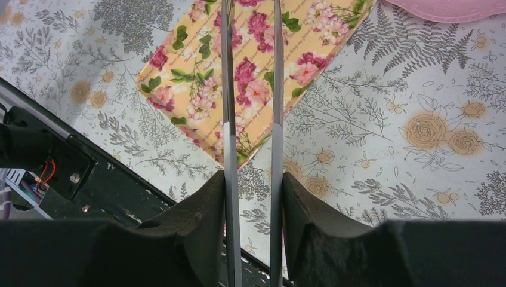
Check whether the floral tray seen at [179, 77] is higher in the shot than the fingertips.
yes
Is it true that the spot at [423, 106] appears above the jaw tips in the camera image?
yes
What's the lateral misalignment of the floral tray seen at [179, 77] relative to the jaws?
10.9 cm left
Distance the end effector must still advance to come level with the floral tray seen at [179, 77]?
23.4 cm
